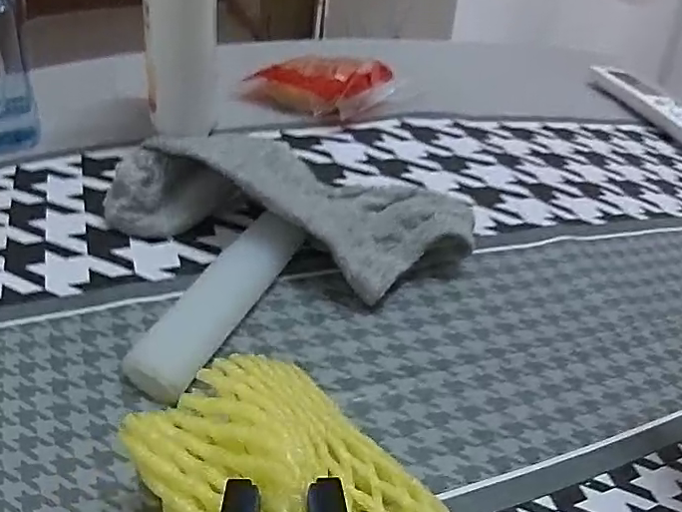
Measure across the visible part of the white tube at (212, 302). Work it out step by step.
Actual span ~ 2.1 cm
Opposite edges: (191, 285), (238, 323)
Apparent span = sqrt((238 - 191)**2 + (323 - 285)**2) = 60 px
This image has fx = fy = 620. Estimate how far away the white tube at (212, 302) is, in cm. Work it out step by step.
Depth = focal length * actual span / apparent span = 620 * 2.1 / 60 = 21.7 cm
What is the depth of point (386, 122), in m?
0.342
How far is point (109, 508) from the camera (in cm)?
16.1
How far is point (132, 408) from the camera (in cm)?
18.6
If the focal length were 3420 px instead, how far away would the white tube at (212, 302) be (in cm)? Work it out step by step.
Depth = focal length * actual span / apparent span = 3420 * 2.1 / 60 = 119.7 cm
